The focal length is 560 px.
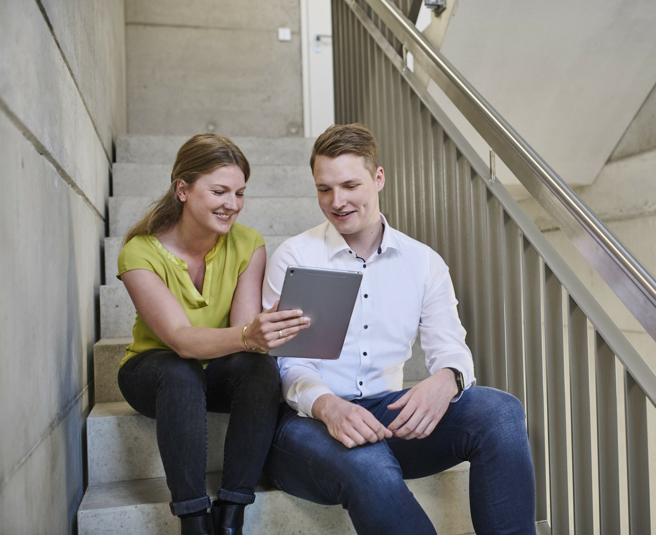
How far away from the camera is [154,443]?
4.74ft

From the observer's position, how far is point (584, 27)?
2238mm

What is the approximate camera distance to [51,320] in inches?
44.1

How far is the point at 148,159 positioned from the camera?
281 cm

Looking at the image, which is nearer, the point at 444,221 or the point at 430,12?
the point at 444,221

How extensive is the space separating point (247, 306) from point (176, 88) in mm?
3137

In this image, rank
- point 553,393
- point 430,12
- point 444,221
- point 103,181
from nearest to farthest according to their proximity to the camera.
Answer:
point 553,393 < point 444,221 < point 103,181 < point 430,12

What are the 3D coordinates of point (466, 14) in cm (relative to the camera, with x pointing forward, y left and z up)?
(212, -53, 96)

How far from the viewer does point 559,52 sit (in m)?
2.34

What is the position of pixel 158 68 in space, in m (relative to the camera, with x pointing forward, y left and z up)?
(4.04, 1.23, 1.44)

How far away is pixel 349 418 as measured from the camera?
43.1 inches

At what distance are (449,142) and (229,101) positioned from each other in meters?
2.82

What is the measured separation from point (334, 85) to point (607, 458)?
231cm

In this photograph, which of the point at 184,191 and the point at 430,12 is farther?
the point at 430,12

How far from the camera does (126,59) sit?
401cm

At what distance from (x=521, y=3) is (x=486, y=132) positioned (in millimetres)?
936

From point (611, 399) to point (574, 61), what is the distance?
69.4 inches

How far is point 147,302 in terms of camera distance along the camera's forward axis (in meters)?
1.30

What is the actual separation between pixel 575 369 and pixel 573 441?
156 millimetres

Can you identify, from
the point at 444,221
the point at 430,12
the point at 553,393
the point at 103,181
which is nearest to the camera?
the point at 553,393

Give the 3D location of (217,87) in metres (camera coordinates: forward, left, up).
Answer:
(4.14, 0.82, 1.33)

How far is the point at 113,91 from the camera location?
2.80 metres
